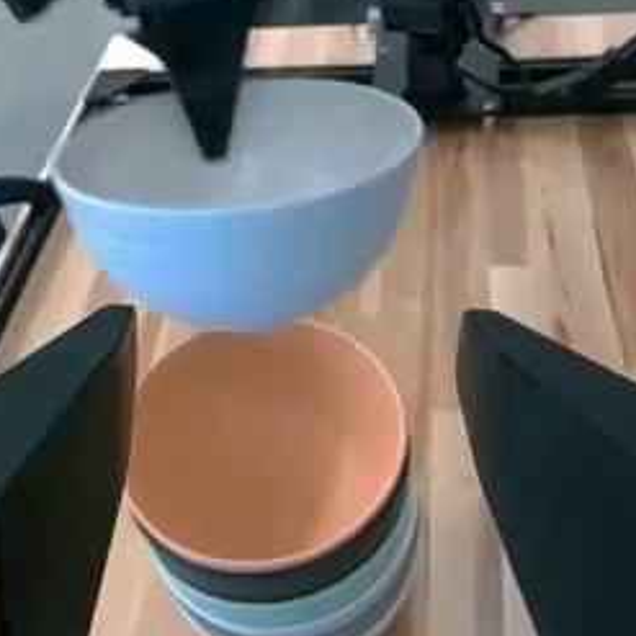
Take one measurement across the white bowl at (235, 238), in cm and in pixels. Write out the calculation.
Actual size ≈ 11.8 cm
Opposite edges: (65, 205), (402, 205)
Size in the image = 402 − 65 = 337 px
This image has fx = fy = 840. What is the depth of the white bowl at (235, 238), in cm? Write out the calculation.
Distance from the camera = focal length × actual size / size in the image = 840 × 11.8 / 337 = 29.4 cm
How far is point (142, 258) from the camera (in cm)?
28.2
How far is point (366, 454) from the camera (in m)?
0.42
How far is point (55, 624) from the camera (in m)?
0.07
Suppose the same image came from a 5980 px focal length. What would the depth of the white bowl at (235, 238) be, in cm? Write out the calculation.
Distance from the camera = focal length × actual size / size in the image = 5980 × 11.8 / 337 = 209.4 cm
